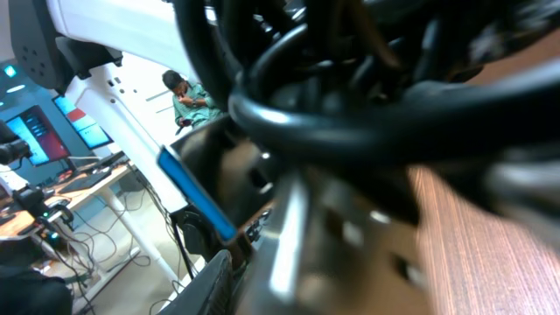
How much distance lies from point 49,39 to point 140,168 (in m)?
0.165

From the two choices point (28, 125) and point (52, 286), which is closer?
point (52, 286)

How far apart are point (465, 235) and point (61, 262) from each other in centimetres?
210.9

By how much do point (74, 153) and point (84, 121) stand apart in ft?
0.680

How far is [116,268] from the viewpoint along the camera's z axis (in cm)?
188.9

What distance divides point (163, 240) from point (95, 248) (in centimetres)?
55.4

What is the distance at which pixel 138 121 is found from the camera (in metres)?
0.345

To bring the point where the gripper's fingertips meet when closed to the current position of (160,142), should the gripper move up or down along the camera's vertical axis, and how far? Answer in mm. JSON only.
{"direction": "up", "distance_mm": 53}

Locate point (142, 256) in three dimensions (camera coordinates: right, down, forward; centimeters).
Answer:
(-91.2, 67.6, 190.5)

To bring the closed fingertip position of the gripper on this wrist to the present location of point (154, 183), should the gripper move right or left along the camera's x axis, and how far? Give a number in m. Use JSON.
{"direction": "left", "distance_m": 0.156}

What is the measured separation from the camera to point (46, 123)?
1.396 m

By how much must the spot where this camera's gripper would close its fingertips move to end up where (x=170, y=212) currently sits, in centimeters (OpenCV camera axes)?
(-13.6, 3.6, 26.6)

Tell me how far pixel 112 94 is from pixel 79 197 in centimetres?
105.6

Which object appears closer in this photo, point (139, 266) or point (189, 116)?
point (139, 266)

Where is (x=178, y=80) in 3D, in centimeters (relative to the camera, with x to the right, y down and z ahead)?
(-75.6, -57.9, 216.0)

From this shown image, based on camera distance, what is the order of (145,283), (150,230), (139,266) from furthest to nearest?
1. (150,230)
2. (139,266)
3. (145,283)

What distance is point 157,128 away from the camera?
0.363 meters

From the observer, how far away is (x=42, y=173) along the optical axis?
5.073 ft

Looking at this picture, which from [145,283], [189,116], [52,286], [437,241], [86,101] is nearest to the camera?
[86,101]

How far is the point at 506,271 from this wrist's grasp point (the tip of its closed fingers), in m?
0.330

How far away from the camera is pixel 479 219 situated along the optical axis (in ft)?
1.202

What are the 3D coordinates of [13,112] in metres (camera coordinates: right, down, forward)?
(-1.269, -0.214, 1.354)

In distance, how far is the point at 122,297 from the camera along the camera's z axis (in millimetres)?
1615

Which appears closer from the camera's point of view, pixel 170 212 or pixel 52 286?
pixel 170 212

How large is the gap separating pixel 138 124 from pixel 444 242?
0.410 meters

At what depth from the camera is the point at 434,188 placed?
449 mm

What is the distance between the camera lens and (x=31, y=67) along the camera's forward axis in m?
0.317
